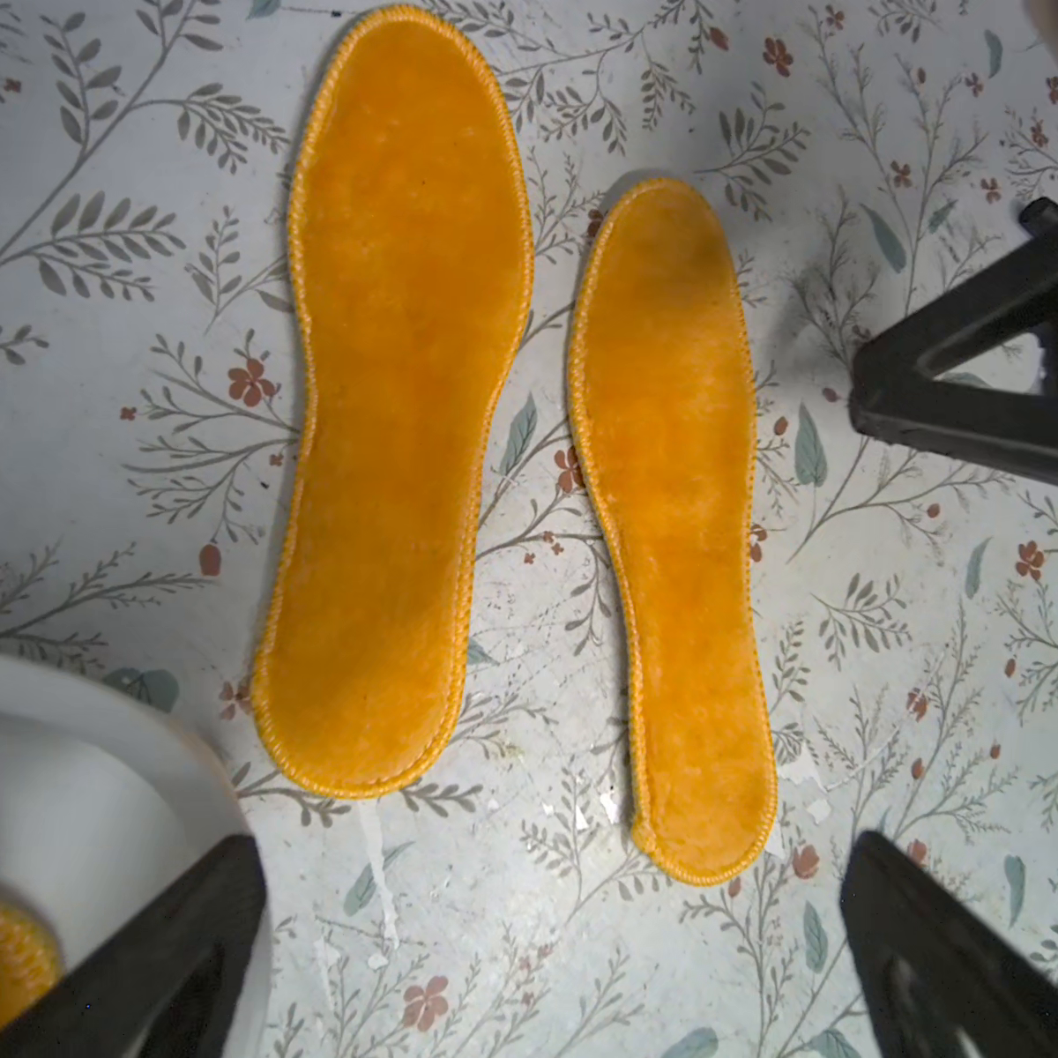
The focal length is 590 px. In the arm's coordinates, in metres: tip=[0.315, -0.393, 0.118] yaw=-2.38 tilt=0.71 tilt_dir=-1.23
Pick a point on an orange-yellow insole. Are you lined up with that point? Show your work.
Orange-yellow insole: at (659, 358)
Spot straight below the gripper: (445, 754)
Error right in the picture ≈ 0.074 m
Error up in the picture ≈ 0.128 m
Picture right, in the arm's axes = (cos(yaw), sin(yaw)) = (cos(-2.38), sin(-2.38)) = (-0.724, -0.690)
Picture up, in the arm's axes = (-sin(yaw), cos(yaw)) = (0.690, -0.724)
Move = error right × picture right + error up × picture up = 0.074 × (-0.724, -0.690) + 0.128 × (0.690, -0.724) = (0.035, -0.144) m
New position = tip + move = (0.315, -0.393) + (0.035, -0.144) = (0.350, -0.537) m
Distance to move = √(0.035² + (-0.144)²) = 0.148 m
Lined up (within 0.02 m)? 0.148 ≥ 0.02, so no
